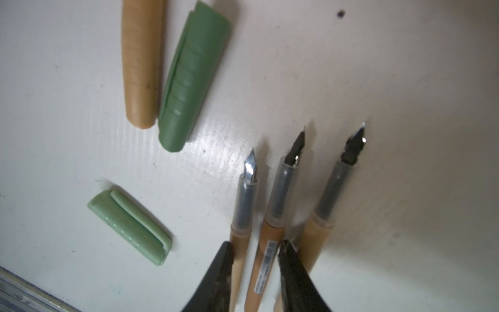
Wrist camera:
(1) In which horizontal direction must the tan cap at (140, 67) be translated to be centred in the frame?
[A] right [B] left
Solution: A
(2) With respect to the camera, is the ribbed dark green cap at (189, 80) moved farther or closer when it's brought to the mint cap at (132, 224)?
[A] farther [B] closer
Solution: A
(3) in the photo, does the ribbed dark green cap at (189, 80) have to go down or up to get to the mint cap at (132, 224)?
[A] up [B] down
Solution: B
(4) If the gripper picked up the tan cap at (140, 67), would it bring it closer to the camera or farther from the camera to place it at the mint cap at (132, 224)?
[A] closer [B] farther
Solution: B
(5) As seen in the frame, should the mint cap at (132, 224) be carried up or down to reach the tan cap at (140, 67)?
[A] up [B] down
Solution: A
